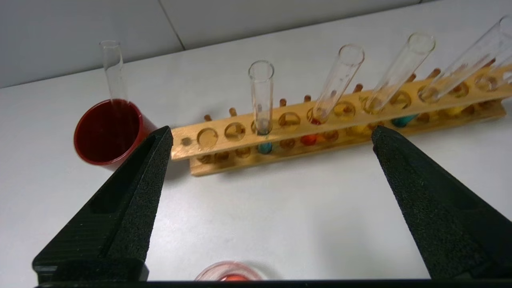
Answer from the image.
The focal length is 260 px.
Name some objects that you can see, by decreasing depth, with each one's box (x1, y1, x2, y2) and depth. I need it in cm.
red cup: [74, 99, 156, 170], 33.1 cm
red cup: [195, 261, 262, 282], 30.0 cm
wooden test tube rack: [171, 68, 512, 176], 27.5 cm
glass test tube: [475, 55, 512, 92], 27.0 cm
glass test tube: [248, 60, 274, 154], 18.8 cm
glass test tube: [363, 33, 435, 114], 18.5 cm
glass test tube: [310, 44, 365, 125], 18.2 cm

